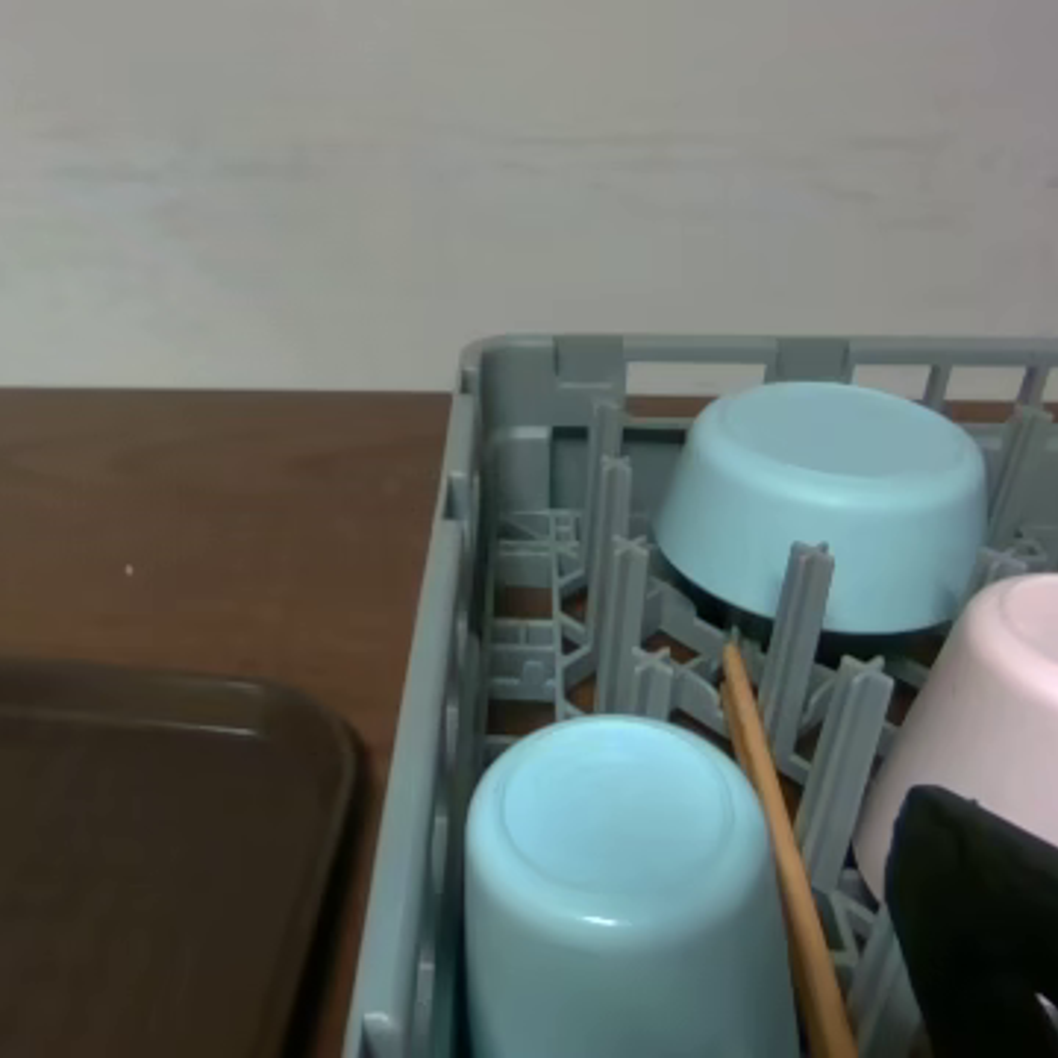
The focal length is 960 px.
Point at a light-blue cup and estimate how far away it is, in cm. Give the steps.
Pixel: (624, 915)
Endpoints: (468, 887), (777, 887)
Size in the image = 777 - 468 = 309 px
True size ~ 5.5 cm
Depth = focal length * true size / size in the image = 960 * 5.5 / 309 = 17.1 cm
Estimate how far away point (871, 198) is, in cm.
51.7
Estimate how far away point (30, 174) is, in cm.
57.1
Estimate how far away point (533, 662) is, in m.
0.353
